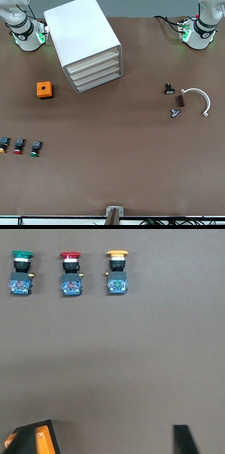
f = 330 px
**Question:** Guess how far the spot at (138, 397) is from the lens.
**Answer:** 64.5 cm

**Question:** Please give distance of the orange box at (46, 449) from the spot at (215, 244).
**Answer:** 48.5 cm

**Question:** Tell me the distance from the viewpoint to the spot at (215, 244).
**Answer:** 60.3 cm

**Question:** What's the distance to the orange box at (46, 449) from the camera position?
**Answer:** 59.5 cm

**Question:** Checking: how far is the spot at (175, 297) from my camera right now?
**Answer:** 61.9 cm

